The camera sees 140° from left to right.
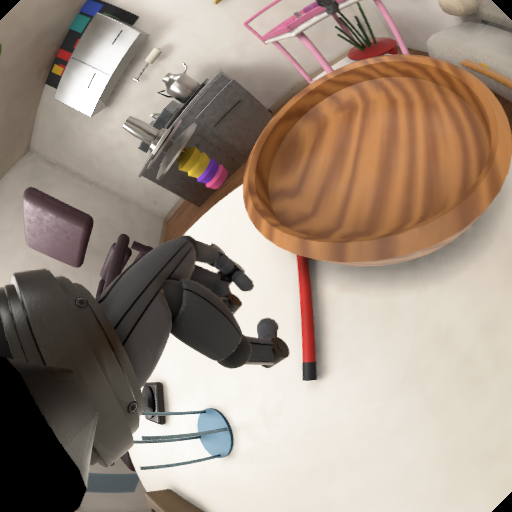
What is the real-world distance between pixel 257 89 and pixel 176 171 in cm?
143.1

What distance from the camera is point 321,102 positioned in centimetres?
31.6

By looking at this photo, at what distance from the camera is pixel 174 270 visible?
85 mm

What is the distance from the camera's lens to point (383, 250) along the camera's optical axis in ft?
0.436

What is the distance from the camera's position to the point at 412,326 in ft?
0.528

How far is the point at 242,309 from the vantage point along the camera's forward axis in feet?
1.120

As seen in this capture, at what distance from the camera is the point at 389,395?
14.7 cm

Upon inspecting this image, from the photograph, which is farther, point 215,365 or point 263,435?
point 215,365

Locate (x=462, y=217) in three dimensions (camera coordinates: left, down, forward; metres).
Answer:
(-0.142, -0.026, 0.092)

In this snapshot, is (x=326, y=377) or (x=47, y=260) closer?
(x=326, y=377)

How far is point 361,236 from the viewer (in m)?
0.207

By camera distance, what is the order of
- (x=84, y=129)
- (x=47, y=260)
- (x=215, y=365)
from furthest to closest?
(x=84, y=129)
(x=47, y=260)
(x=215, y=365)

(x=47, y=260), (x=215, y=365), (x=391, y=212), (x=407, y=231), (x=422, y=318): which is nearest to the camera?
(x=407, y=231)

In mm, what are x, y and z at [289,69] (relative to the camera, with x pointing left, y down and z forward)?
(-407, -2264, 1811)

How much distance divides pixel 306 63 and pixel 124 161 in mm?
2813

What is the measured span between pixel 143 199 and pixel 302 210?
350.1 centimetres

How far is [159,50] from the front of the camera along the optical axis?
1279 mm

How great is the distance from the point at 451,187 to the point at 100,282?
2.232m

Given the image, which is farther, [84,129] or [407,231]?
[84,129]

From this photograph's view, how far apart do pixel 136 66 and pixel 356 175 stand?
2.863 m

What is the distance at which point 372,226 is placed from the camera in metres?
0.210

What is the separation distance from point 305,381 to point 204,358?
22.1cm

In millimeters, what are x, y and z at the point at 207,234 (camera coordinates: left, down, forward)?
(125, -55, 528)
